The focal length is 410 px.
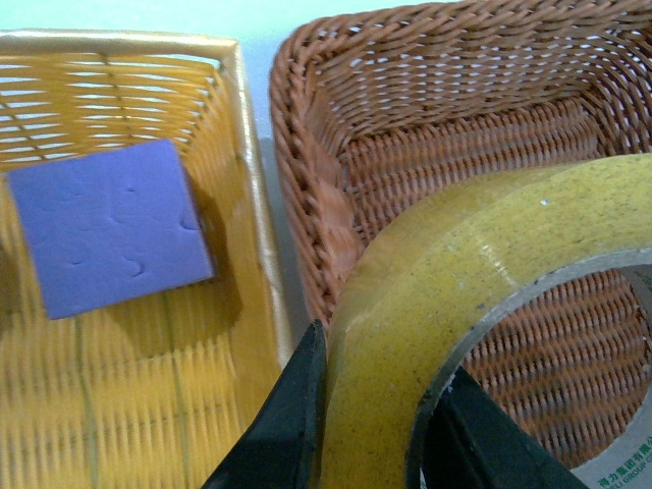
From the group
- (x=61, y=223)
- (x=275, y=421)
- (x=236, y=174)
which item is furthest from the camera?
(x=236, y=174)

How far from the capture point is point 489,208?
0.07 m

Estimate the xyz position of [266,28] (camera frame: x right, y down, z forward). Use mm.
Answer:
(-36, -135, 246)

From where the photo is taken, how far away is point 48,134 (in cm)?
19.4

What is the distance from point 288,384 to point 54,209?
5.09 inches

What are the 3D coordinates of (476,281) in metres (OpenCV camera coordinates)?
(0.024, 0.005, 0.065)

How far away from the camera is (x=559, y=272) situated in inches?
2.55

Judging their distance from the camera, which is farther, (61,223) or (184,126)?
(184,126)

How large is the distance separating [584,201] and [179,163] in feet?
0.47

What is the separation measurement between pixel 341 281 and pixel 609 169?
0.393 feet

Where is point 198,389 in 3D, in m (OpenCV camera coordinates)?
(-0.068, 0.074, 0.216)

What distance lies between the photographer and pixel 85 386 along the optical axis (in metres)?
0.20

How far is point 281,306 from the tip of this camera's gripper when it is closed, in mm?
74

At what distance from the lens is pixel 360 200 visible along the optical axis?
236 millimetres

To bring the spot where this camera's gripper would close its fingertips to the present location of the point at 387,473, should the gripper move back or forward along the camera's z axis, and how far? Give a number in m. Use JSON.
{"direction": "back", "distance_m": 0.032}

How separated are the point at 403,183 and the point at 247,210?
0.338 ft

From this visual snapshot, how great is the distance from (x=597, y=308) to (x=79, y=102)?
12.17 inches

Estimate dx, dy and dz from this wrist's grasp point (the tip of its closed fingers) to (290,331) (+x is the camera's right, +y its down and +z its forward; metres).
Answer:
(-0.023, 0.013, 0.070)

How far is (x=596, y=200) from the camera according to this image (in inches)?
2.54

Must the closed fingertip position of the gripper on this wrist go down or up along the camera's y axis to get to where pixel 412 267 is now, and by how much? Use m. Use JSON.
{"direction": "up", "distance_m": 0.019}

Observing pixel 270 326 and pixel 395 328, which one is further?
pixel 270 326

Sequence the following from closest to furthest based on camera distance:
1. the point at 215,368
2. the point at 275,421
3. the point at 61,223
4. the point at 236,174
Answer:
the point at 275,421 < the point at 61,223 < the point at 236,174 < the point at 215,368

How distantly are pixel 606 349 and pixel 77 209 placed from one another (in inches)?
11.67

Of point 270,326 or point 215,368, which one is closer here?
point 270,326

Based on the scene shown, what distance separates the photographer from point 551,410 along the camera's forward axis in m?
0.24

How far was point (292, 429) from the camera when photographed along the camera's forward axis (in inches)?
2.52

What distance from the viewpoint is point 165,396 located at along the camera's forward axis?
212 millimetres
